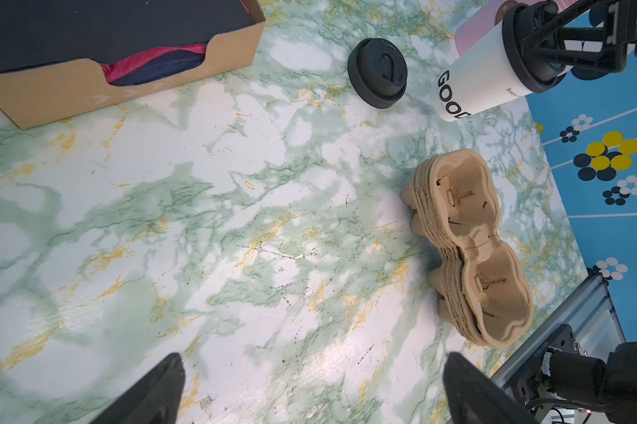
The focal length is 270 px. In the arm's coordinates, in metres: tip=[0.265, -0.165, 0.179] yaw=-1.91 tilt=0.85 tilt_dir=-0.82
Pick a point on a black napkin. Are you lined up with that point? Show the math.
Black napkin: pixel (81, 23)
Going straight down, the gripper lands at: (223, 322)
Error right in the image ~ -0.122 m
Error up in the image ~ 0.195 m
Image right, in the arm's axes = (cos(yaw), sin(yaw)) = (cos(-1.91), sin(-1.91)) = (-0.333, -0.943)
Image up, in the arm's axes = (-sin(yaw), cos(yaw)) = (0.943, -0.333)
Move = error right * image right + error up * image up = -0.122 * (-0.333, -0.943) + 0.195 * (0.943, -0.333) = (0.225, 0.050) m
Target = tip + move = (0.265, -0.165) + (0.225, 0.050) = (0.490, -0.115) m
Length of the move = sqrt(0.225**2 + 0.050**2) = 0.230 m
Lined up (within 0.02 m)? 0.230 >= 0.02, so no
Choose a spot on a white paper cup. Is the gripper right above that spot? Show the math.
White paper cup: pixel (471, 84)
Going straight down, the gripper lands at: (223, 322)
Error right in the image ~ 0.247 m
Error up in the image ~ 0.244 m
Image right, in the arm's axes = (cos(yaw), sin(yaw)) = (cos(-1.91), sin(-1.91)) = (-0.333, -0.943)
Image up, in the arm's axes = (-sin(yaw), cos(yaw)) = (0.943, -0.333)
Move = error right * image right + error up * image up = 0.247 * (-0.333, -0.943) + 0.244 * (0.943, -0.333) = (0.148, -0.314) m
Target = tip + move = (0.265, -0.165) + (0.148, -0.314) = (0.413, -0.479) m
Length of the move = sqrt(0.148**2 + (-0.314)**2) = 0.347 m
Lined up (within 0.02 m)? 0.347 >= 0.02, so no
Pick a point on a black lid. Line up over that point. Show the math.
Black lid: pixel (525, 55)
Going straight down, the gripper lands at: (223, 322)
Error right in the image ~ 0.241 m
Error up in the image ~ 0.233 m
Image right, in the arm's axes = (cos(yaw), sin(yaw)) = (cos(-1.91), sin(-1.91)) = (-0.333, -0.943)
Image up, in the arm's axes = (-sin(yaw), cos(yaw)) = (0.943, -0.333)
Move = error right * image right + error up * image up = 0.241 * (-0.333, -0.943) + 0.233 * (0.943, -0.333) = (0.139, -0.305) m
Target = tip + move = (0.265, -0.165) + (0.139, -0.305) = (0.404, -0.470) m
Length of the move = sqrt(0.139**2 + (-0.305)**2) = 0.335 m
Lined up before moving (within 0.02 m)? 0.335 >= 0.02, so no
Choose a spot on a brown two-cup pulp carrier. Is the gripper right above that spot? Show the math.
Brown two-cup pulp carrier: pixel (471, 248)
Going straight down, the gripper lands at: (223, 322)
Error right in the image ~ 0.258 m
Error up in the image ~ 0.068 m
Image right, in the arm's axes = (cos(yaw), sin(yaw)) = (cos(-1.91), sin(-1.91)) = (-0.333, -0.943)
Image up, in the arm's axes = (-sin(yaw), cos(yaw)) = (0.943, -0.333)
Move = error right * image right + error up * image up = 0.258 * (-0.333, -0.943) + 0.068 * (0.943, -0.333) = (-0.022, -0.266) m
Target = tip + move = (0.265, -0.165) + (-0.022, -0.266) = (0.243, -0.431) m
Length of the move = sqrt((-0.022)**2 + (-0.266)**2) = 0.267 m
Lined up (within 0.02 m)? 0.267 >= 0.02, so no
